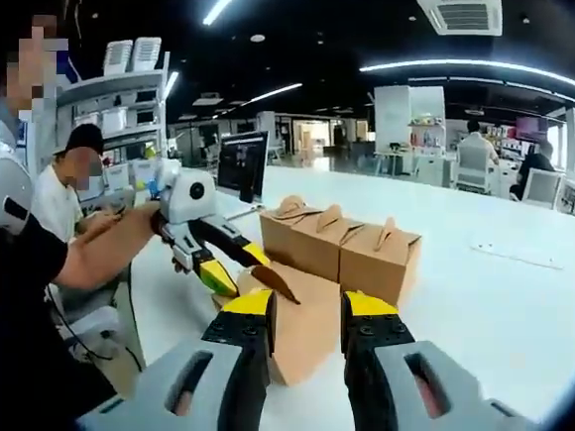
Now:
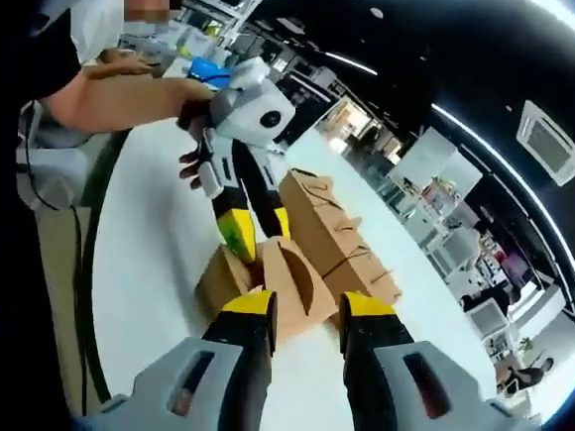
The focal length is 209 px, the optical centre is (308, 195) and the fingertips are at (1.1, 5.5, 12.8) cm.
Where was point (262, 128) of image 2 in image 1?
[195, 201]
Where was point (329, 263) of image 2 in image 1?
[332, 261]
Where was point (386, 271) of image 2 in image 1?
[389, 231]
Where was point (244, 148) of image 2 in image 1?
[199, 222]
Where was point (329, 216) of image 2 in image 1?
[308, 225]
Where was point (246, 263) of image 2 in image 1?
[232, 296]
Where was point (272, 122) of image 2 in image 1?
[199, 192]
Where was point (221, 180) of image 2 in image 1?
[187, 251]
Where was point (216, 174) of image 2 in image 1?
[183, 250]
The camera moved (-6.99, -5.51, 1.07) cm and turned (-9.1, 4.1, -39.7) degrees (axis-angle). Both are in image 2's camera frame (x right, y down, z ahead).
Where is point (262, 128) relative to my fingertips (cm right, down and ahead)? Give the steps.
Match in image 1: (195, 201)
Lens distortion: too large to triangulate
Estimated depth ≈ 20.8 cm
Right of the camera ≈ -4.8 cm
Down from the camera ≈ -7.1 cm
Offset = (right, down, depth) − fingertips = (-4.8, -7.1, 20.8) − (1.1, 5.5, 12.8) = (-5.9, -12.6, 8.0) cm
Is that point where the fingertips would close? no
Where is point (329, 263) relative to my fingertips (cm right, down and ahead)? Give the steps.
Match in image 1: (332, 261)
Lens distortion: small
With the camera's turn undone = (332, 261) rotated by (9.1, -4.1, 39.7) degrees = (282, 224)
Parallax in x = 282 − 329 = -47 px
Pixels from centre = 282 − 308 = -26 px
Depth = (focal length × move right − pixels from centre × move ahead) / parallax = (209 × (-6.99) − (-26) × 1.07) / (-47) = (-1460.91 − (-27.82)) / (-47) = -1433.09 / (-47) = 30.5 cm
Right of the camera ≈ 3.3 cm
Down from the camera ≈ 10.2 cm
Offset = (right, down, depth) − fingertips = (3.3, 10.2, 30.5) − (1.1, 5.5, 12.8) = (2.2, 4.7, 17.7) cm
Is that point where the fingertips would close? no
